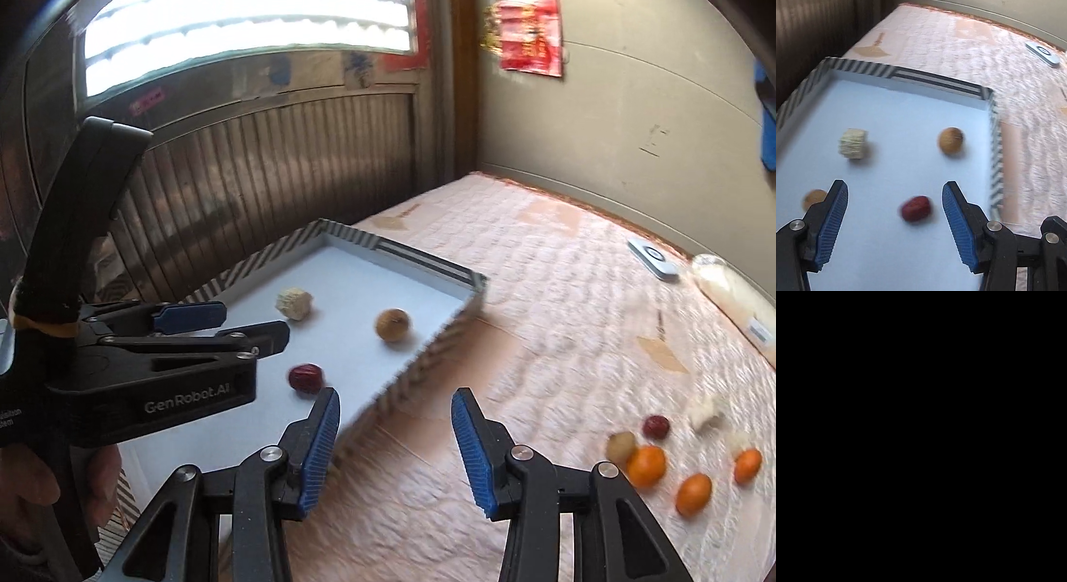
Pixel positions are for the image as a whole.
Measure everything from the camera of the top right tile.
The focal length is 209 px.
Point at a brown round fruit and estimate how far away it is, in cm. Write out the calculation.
Pixel: (950, 141)
Edge pixels: (950, 127), (950, 155)
Span in the image = 155 - 127 = 28 px
Physical span ~ 2.8 cm
Depth = focal length * physical span / span in the image = 209 * 2.8 / 28 = 20.9 cm
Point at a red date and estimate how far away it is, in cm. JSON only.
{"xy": [915, 209], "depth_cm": 15.6}
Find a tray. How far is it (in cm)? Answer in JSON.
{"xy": [815, 91], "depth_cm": 25.0}
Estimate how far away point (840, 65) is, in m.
0.260
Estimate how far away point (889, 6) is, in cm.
67.7
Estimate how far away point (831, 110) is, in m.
0.243
